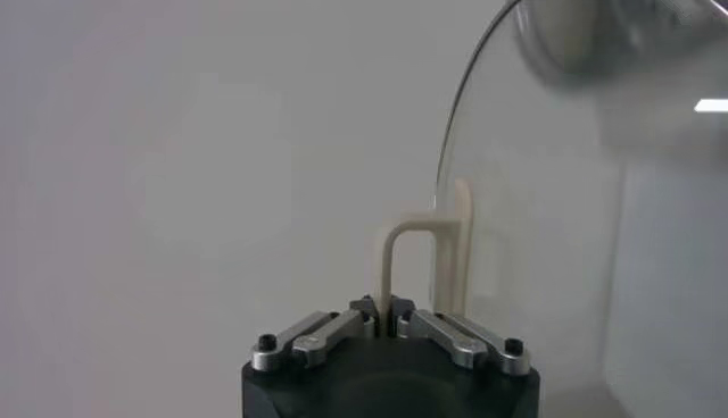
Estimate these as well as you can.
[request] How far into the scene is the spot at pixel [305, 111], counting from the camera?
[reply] 470 millimeters.
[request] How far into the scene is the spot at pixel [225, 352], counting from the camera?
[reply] 585 millimeters.
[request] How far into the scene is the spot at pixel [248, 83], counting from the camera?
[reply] 466 millimeters.
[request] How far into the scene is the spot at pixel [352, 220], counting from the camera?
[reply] 520 millimeters.
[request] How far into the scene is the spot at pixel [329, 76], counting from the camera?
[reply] 458 millimeters.
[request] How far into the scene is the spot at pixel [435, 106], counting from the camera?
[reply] 470 millimeters.
